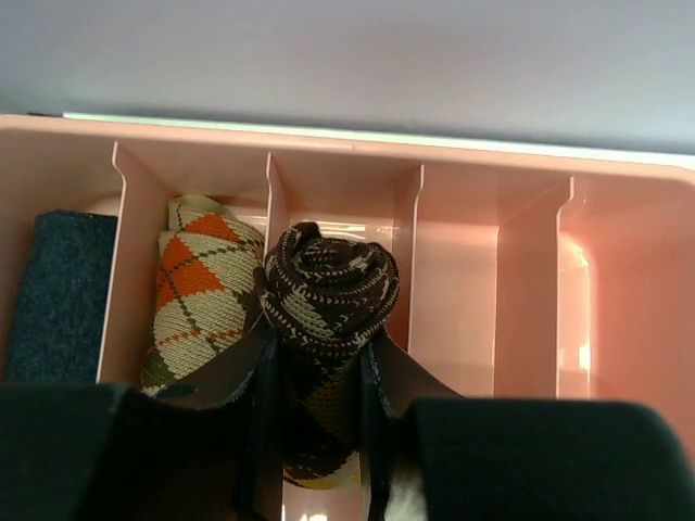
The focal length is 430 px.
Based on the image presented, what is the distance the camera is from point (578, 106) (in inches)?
8.41

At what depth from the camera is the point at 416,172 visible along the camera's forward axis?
0.599 ft

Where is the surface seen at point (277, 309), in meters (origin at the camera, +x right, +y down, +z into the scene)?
(-0.017, 0.011, 0.103)

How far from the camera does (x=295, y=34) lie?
6.83 inches

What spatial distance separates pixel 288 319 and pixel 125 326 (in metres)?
0.111

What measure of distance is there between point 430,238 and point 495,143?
0.073 m

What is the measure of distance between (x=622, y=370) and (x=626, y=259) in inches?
2.14

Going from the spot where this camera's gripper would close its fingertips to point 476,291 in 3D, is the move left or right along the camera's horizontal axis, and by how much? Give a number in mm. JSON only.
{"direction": "right", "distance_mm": 76}

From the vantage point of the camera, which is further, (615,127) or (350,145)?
(615,127)

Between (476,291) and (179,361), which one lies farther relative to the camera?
(476,291)

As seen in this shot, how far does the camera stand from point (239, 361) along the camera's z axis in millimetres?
90

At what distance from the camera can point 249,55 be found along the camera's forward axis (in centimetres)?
19.1

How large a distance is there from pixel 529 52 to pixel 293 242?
5.32 inches

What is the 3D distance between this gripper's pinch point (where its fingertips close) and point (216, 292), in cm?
5.5

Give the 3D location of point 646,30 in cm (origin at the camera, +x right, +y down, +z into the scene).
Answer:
(11.3, -8.7, 15.7)

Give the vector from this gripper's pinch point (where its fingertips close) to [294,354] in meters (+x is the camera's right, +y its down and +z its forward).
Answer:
(-0.006, 0.003, -0.051)

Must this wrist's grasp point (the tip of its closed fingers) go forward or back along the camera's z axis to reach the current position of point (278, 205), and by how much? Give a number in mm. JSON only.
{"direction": "forward", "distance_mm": 46}

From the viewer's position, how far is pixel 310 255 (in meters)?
0.110

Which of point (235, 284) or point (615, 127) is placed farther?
point (615, 127)

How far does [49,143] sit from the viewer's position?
0.172 metres

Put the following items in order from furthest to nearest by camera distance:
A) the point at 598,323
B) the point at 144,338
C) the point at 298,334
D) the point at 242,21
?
the point at 598,323
the point at 144,338
the point at 242,21
the point at 298,334

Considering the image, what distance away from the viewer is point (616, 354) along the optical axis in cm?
21.1

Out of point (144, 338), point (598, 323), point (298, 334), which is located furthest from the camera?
point (598, 323)

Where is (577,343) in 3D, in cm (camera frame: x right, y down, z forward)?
(12.5, 4.3, 22.8)

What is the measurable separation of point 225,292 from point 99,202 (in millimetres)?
91

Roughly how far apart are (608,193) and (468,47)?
0.293 feet

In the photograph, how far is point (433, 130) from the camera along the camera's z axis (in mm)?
248
